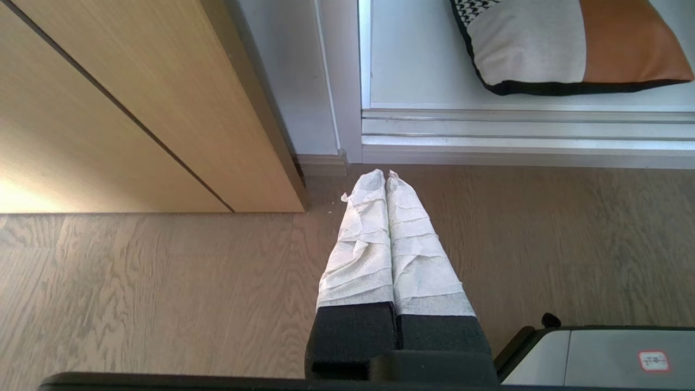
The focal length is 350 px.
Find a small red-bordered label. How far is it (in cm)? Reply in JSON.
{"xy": [654, 361], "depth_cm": 42.1}
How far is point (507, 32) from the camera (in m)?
0.673
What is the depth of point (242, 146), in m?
0.493
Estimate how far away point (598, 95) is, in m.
0.762
